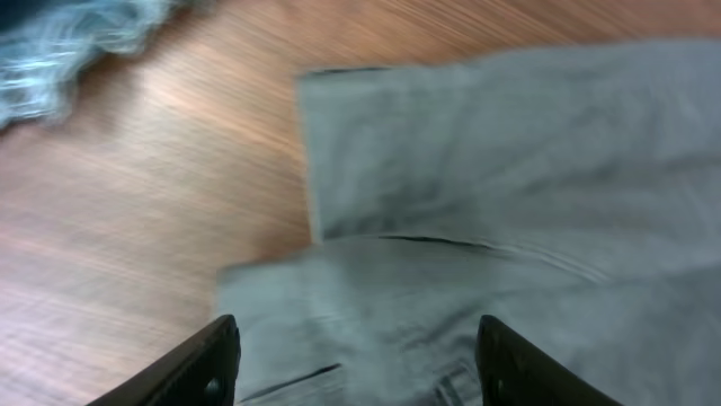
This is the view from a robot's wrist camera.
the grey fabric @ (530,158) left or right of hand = right
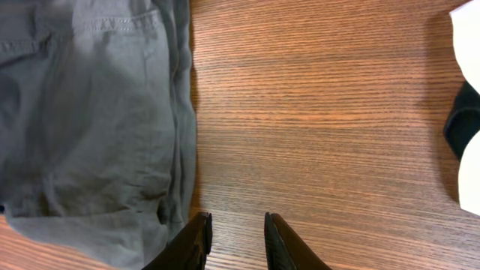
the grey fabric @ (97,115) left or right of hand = left
